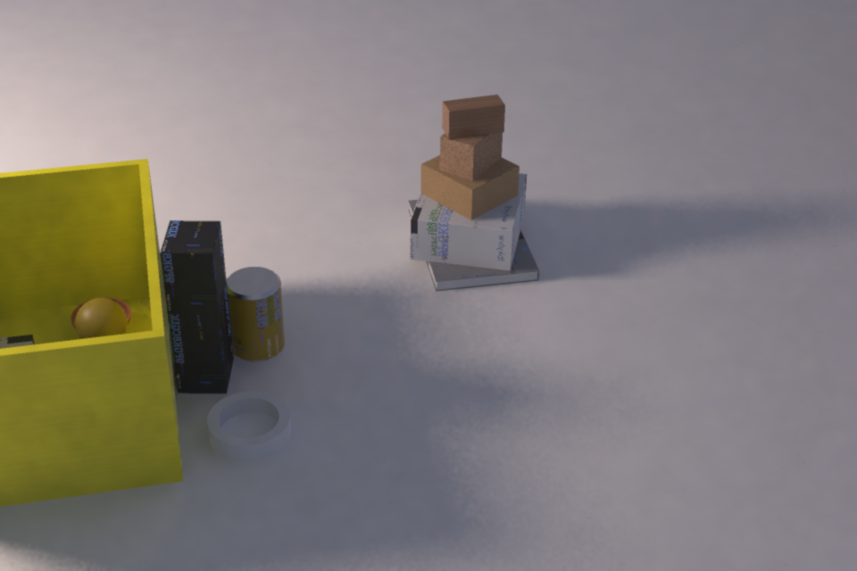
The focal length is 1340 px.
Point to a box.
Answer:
(197,306)

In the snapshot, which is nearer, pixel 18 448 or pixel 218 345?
pixel 18 448

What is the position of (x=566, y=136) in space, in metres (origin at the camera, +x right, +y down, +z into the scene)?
(0.238, -0.257, 2.313)

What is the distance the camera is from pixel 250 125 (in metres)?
2.336

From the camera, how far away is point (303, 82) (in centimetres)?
247.2

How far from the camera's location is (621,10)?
275.2 cm

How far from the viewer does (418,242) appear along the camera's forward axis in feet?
6.394

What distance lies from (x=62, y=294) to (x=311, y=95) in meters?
0.721

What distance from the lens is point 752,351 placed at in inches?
71.88

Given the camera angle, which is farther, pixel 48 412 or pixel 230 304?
pixel 230 304

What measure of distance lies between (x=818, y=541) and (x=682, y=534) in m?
0.155

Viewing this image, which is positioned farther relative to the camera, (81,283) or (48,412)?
(81,283)

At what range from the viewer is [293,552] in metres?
1.517

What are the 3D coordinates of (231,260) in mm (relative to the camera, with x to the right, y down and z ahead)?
(-293, -38, 1995)

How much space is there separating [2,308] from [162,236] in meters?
0.278

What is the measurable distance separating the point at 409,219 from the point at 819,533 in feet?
2.700

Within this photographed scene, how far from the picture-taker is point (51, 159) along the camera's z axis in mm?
2233

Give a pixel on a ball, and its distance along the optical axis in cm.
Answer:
(100, 318), 173.6 cm

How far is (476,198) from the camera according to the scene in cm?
191.2
